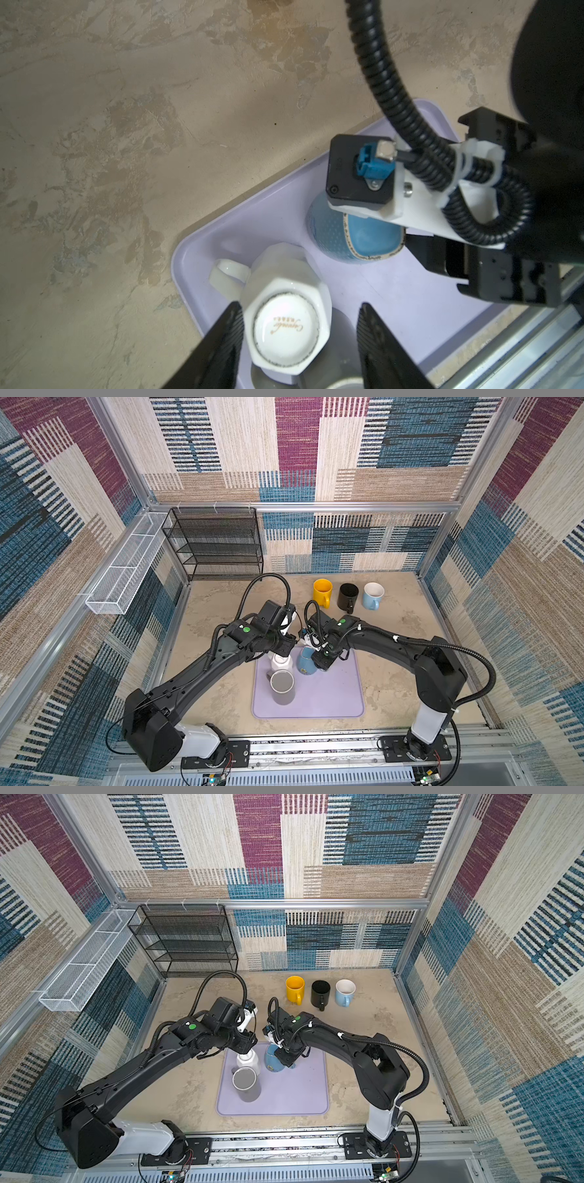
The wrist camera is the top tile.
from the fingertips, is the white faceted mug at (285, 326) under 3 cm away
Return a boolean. false
